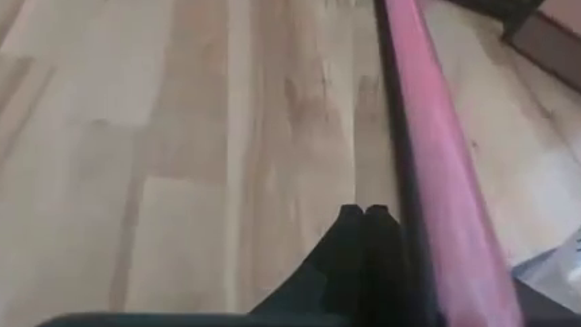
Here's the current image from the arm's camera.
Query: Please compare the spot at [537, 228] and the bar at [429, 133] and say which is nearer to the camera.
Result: It looks like the bar at [429, 133] is nearer.
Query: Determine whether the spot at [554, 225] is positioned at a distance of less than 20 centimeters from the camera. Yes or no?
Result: no
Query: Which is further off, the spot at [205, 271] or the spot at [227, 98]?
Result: I'd go with the spot at [227, 98].
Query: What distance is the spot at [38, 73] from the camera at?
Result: Maybe 26.5 centimeters.
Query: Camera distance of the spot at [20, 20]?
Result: Maybe 28.7 centimeters.
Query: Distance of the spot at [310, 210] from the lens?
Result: It's about 26.4 centimeters away.
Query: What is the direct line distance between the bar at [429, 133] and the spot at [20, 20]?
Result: Estimated: 30.6 centimeters.
